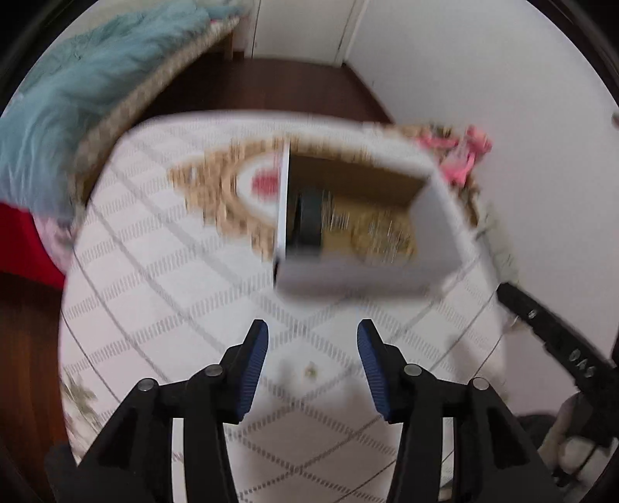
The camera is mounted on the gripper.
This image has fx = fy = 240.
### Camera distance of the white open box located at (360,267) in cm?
18.3

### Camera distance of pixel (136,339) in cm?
17.0

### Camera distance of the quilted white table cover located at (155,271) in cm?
20.2

